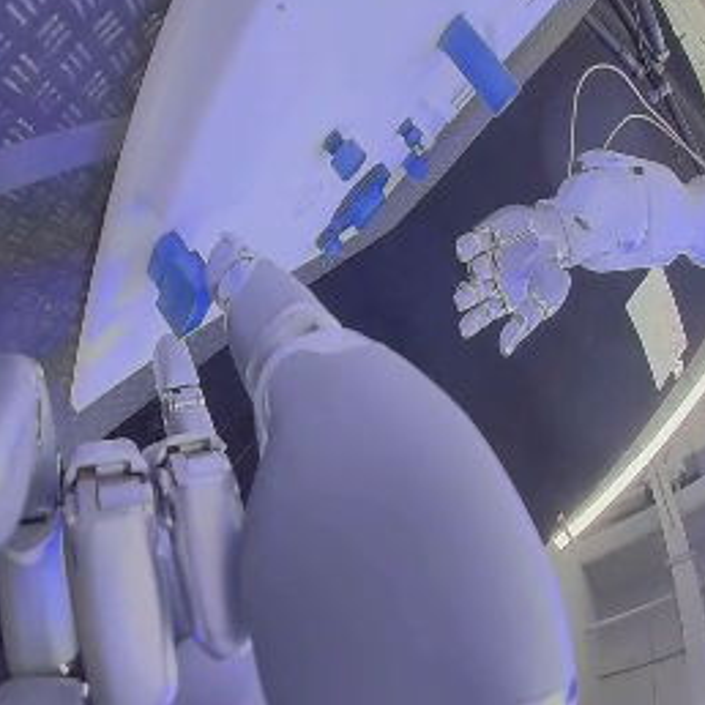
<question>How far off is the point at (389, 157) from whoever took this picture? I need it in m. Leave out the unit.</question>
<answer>0.307</answer>
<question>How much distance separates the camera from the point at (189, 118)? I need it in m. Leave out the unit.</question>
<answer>0.077</answer>
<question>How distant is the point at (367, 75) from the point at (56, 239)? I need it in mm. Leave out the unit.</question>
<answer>116</answer>
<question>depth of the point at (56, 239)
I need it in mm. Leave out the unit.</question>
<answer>81</answer>
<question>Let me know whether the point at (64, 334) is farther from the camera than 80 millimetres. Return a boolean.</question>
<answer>true</answer>
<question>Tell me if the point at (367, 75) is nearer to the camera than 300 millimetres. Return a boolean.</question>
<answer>true</answer>
